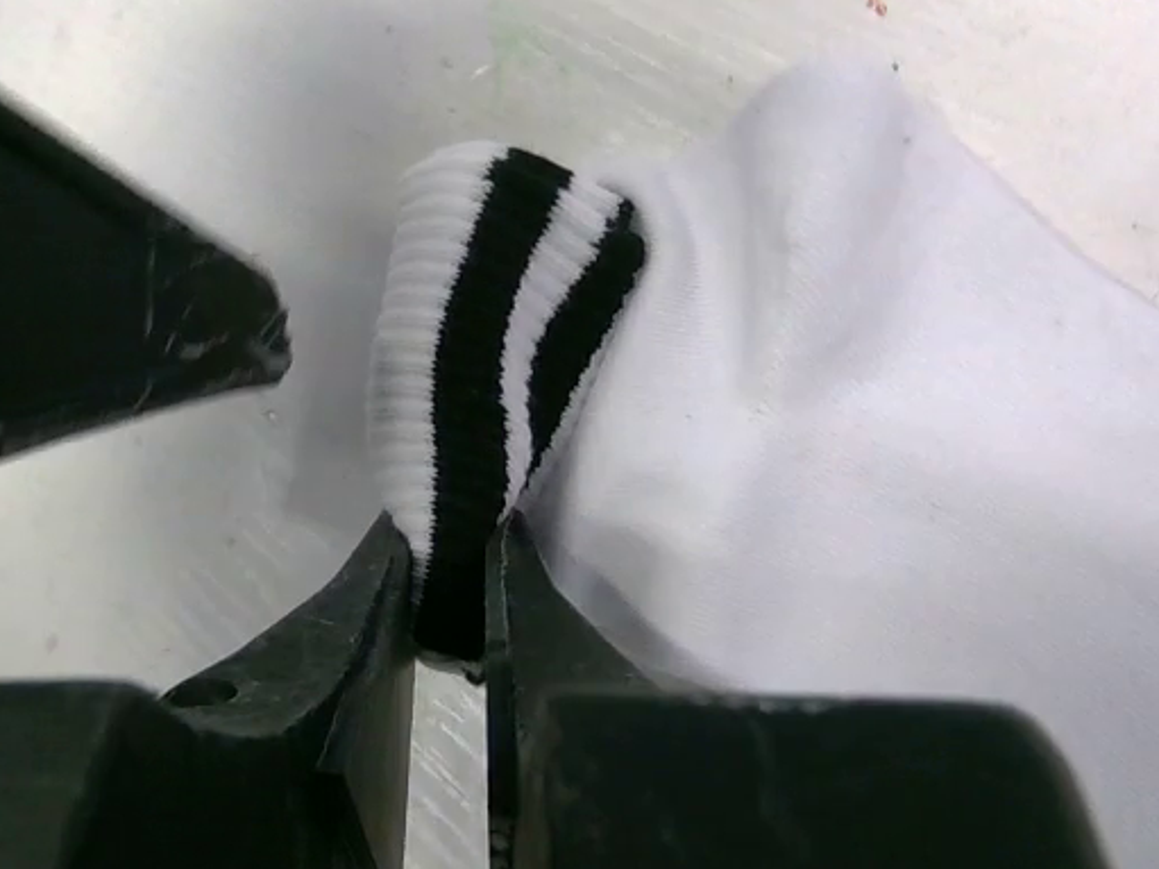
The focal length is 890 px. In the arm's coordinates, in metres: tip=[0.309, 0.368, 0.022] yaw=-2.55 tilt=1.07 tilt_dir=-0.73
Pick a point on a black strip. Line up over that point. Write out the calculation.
Black strip: at (527, 184)
Where the gripper would land: (485, 531)
Error right in the image ≈ 0.019 m
Error up in the image ≈ 0.051 m
Image right, in the arm's axes = (cos(yaw), sin(yaw)) = (cos(-2.55), sin(-2.55)) = (-0.830, -0.558)
Image up, in the arm's axes = (-sin(yaw), cos(yaw)) = (0.558, -0.830)
Move = error right × image right + error up × image up = 0.019 × (-0.830, -0.558) + 0.051 × (0.558, -0.830) = (0.013, -0.053) m
New position = tip + move = (0.309, 0.368) + (0.013, -0.053) = (0.322, 0.315) m
Length of the move = √(0.013² + (-0.053)²) = 0.055 m
Lined up before the move (within 0.02 m)? 0.055 ≥ 0.02, so no
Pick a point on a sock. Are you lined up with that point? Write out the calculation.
Sock: at (518, 259)
Where the gripper would land: (485, 531)
Error right in the image ≈ 0.017 m
Error up in the image ≈ 0.041 m
Image right, in the arm's axes = (cos(yaw), sin(yaw)) = (cos(-2.55), sin(-2.55)) = (-0.830, -0.558)
Image up, in the arm's axes = (-sin(yaw), cos(yaw)) = (0.558, -0.830)
Move = error right × image right + error up × image up = 0.017 × (-0.830, -0.558) + 0.041 × (0.558, -0.830) = (0.009, -0.044) m
New position = tip + move = (0.309, 0.368) + (0.009, -0.044) = (0.318, 0.324) m
Length of the move = √(0.009² + (-0.044)²) = 0.045 m
Lined up (within 0.02 m)? 0.045 ≥ 0.02, so no
